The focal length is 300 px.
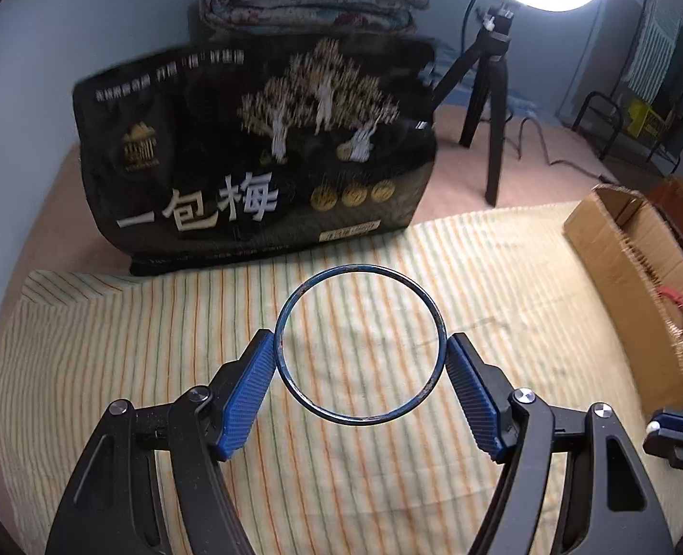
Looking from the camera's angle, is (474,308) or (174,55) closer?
(174,55)

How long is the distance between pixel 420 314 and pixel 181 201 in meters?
0.173

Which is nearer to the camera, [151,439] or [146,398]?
[151,439]

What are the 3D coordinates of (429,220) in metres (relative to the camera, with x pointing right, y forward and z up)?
(0.077, 0.246, 0.049)

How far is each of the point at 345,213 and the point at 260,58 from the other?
0.373ft

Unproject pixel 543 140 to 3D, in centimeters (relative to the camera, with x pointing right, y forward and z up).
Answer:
(36.3, 39.9, 24.4)

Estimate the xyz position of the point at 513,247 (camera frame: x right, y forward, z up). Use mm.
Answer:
(156, 235, 25)

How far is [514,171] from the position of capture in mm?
320

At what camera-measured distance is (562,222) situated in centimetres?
26.5

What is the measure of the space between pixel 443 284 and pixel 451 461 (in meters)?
0.126

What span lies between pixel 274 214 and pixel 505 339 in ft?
0.595

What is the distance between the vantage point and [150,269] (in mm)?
191

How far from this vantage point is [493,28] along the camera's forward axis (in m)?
0.163

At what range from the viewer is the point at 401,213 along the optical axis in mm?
218

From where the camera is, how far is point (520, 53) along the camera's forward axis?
3.679ft

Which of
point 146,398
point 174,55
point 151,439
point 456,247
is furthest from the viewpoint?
point 456,247

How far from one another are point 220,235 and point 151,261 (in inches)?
2.58

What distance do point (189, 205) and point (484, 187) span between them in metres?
0.293

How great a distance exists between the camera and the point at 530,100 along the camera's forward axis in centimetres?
58.8

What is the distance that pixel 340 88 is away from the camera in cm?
14.6

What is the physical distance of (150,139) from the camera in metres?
0.132

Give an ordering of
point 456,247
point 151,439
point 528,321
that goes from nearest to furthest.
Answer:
point 151,439, point 528,321, point 456,247
